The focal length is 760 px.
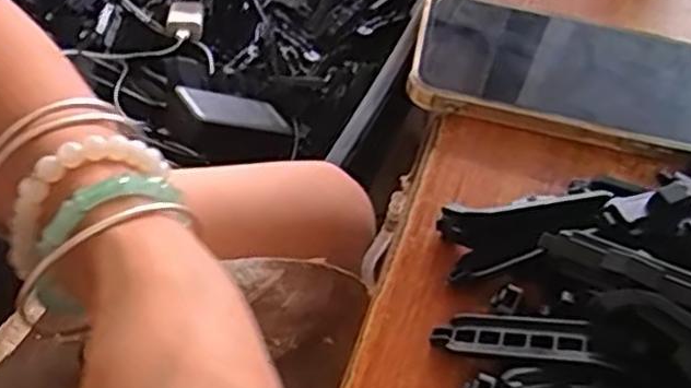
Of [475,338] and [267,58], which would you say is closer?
[475,338]

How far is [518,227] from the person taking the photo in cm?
31.5

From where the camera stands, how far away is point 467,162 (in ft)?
1.173

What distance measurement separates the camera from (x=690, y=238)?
299 millimetres

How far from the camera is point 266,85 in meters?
0.849

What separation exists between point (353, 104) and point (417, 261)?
0.537 metres

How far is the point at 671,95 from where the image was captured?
394 millimetres

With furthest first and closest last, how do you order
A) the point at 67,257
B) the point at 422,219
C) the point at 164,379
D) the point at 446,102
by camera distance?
the point at 446,102 → the point at 422,219 → the point at 67,257 → the point at 164,379

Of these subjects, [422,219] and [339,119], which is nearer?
[422,219]

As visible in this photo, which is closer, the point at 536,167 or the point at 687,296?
the point at 687,296

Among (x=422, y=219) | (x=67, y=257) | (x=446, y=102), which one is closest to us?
(x=67, y=257)

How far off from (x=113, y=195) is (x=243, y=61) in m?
0.683

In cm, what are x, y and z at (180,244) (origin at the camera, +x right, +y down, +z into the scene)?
(-4.6, 1.4, 21.1)

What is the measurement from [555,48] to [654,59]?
52 millimetres

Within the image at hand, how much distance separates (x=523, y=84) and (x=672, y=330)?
5.97 inches

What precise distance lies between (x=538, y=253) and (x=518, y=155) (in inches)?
2.99

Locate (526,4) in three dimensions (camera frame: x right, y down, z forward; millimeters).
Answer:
(97, -101, 426)

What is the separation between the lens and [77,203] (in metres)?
0.209

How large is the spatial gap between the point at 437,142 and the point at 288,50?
558 mm

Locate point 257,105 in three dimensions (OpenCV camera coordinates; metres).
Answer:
(-0.092, -0.092, 0.790)

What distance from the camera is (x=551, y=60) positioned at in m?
0.393

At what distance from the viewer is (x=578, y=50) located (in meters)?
0.402

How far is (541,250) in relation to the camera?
0.303 meters
